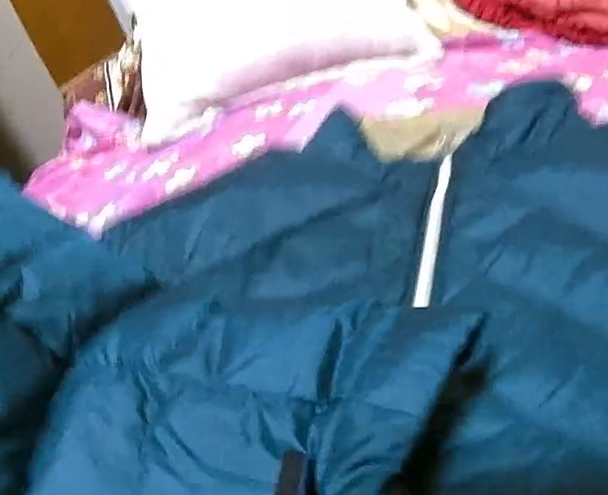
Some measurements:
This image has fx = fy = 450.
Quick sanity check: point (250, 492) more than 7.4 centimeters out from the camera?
Yes

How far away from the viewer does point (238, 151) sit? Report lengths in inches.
Roughly 17.7 inches

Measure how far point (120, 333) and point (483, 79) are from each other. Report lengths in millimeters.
Roughly 406 millimeters

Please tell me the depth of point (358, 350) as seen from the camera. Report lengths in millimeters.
Roughly 147 millimeters

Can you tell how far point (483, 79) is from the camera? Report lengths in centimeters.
Roughly 41.8 centimeters

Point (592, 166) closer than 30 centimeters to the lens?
Yes

